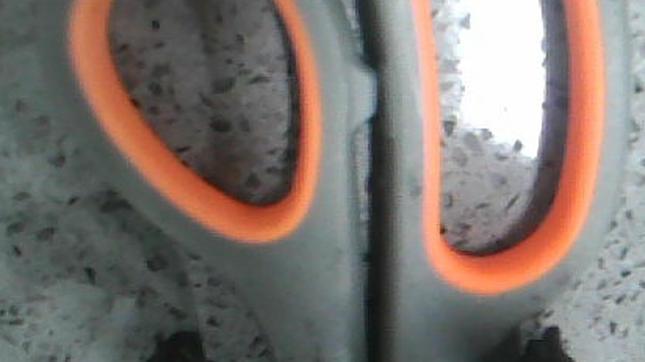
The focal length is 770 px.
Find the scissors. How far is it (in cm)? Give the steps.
Pixel: (382, 340)
Endpoints: (213, 266), (625, 39)
Size in the image = √((625 - 213)² + (266 - 39)²) = 470 px
True size ≈ 6.5 cm
Distance = focal length × true size / size in the image = 770 × 6.5 / 470 = 10.6 cm
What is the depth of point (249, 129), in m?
0.114
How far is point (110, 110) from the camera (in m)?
0.104
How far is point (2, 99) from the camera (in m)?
0.112
